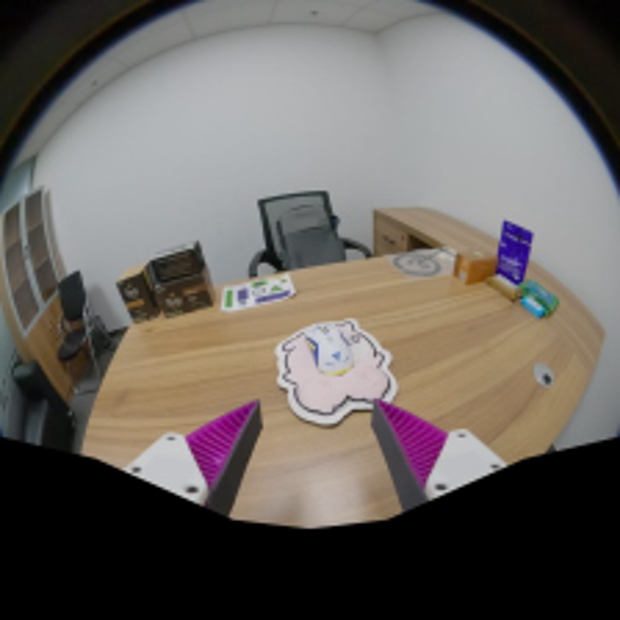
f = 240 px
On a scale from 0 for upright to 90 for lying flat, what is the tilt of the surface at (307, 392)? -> ~88 degrees
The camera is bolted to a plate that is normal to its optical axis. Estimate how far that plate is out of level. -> ~56 degrees
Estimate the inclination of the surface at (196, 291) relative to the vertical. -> ~2 degrees
